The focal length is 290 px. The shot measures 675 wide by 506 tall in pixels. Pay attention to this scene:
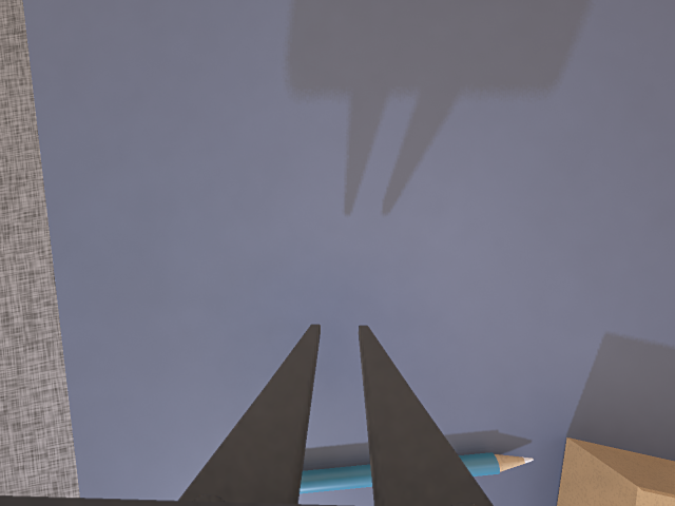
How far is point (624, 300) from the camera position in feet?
0.507

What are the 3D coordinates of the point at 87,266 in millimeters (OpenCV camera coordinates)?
(-134, 7, 153)

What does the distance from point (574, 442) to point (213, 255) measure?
0.208 m

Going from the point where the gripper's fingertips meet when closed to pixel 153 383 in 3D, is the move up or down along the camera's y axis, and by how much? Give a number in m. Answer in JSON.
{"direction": "down", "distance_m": 0.036}

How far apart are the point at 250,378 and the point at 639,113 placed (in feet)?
0.861

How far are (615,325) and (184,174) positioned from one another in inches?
9.75

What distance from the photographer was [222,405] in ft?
0.485

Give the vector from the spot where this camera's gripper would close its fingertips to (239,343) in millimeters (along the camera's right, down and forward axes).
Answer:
(-52, 16, 34)

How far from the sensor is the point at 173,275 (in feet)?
0.501

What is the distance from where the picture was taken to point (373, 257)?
0.155 m

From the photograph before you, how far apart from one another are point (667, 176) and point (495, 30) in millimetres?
127

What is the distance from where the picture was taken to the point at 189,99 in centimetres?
16.1

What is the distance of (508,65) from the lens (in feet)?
0.540

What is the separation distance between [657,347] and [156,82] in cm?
31.0

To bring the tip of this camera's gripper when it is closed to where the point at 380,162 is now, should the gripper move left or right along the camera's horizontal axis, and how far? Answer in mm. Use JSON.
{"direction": "right", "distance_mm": 23}

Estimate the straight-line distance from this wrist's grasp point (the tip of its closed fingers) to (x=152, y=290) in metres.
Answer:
0.106

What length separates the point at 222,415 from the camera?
148mm

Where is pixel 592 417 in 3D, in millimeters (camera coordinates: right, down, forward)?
(133, 86, 150)

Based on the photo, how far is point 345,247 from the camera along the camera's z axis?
155 millimetres

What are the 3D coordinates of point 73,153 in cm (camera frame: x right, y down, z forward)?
(-14.5, -5.5, 15.7)

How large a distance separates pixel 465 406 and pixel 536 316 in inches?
2.40

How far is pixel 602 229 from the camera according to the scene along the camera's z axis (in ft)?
0.517
